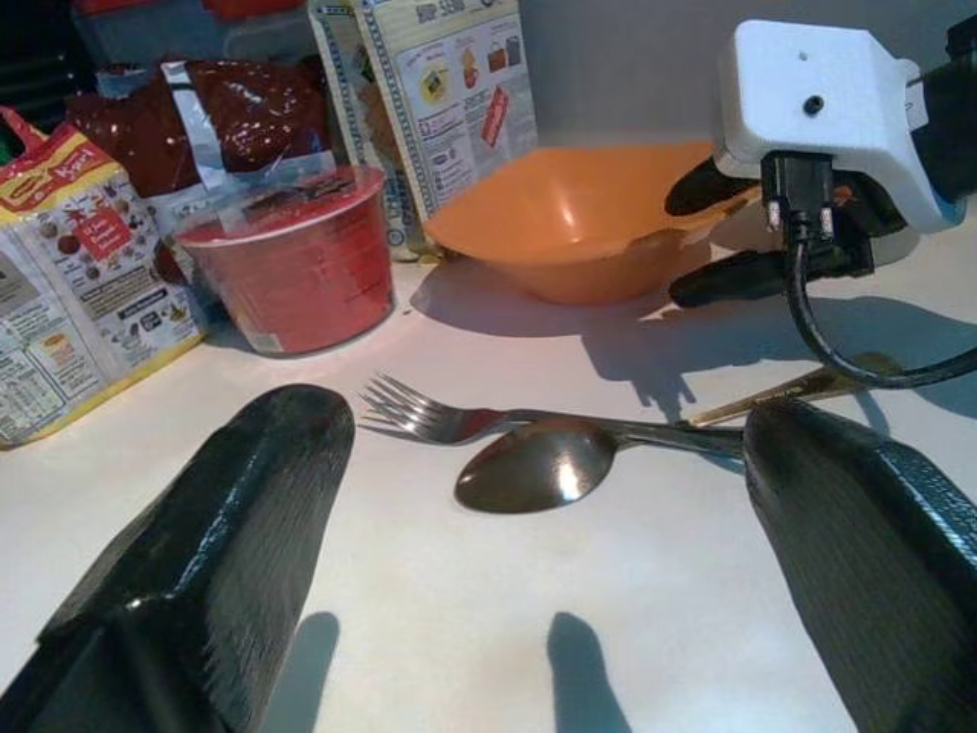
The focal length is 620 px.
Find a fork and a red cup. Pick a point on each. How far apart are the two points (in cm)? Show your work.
Fork: at (419, 413), depth ≈ 29.2 cm
Red cup: at (290, 252), depth ≈ 33.3 cm
Offset in the image plane ≈ 11.1 cm
Depth offset = 33.3 − 29.2 = 4.1 cm
Straight-line distance = √(offset in the image plane² + depth offset²) = √(11.1² + 4.1²) = 11.8 cm
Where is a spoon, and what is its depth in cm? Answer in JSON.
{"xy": [535, 466], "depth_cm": 24.7}
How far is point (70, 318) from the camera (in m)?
0.35
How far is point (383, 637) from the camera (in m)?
0.19
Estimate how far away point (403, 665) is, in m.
0.18
